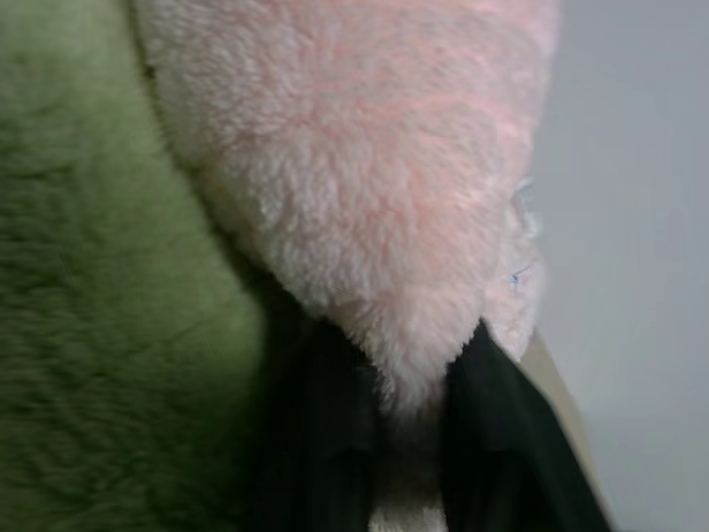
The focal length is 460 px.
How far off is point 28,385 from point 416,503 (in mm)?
61

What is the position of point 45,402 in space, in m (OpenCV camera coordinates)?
(-0.042, 0.018, 0.060)

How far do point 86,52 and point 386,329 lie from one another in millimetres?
57

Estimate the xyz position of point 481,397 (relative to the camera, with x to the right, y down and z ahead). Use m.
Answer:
(0.017, 0.018, 0.062)

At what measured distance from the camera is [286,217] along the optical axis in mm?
64

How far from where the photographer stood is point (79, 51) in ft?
0.20

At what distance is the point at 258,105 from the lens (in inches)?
2.45

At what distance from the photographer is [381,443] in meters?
0.07

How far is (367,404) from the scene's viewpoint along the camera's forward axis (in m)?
0.06

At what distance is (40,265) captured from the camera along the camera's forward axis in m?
0.06

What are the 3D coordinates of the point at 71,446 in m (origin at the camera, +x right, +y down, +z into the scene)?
(-0.039, 0.025, 0.061)

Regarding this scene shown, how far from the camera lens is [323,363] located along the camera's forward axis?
0.214 feet

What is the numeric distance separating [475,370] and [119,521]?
5.5 cm

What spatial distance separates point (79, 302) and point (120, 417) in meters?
0.02

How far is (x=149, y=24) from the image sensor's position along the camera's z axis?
65 millimetres

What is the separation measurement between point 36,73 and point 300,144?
36 mm

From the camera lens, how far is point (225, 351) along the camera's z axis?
72mm

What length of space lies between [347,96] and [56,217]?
0.04m
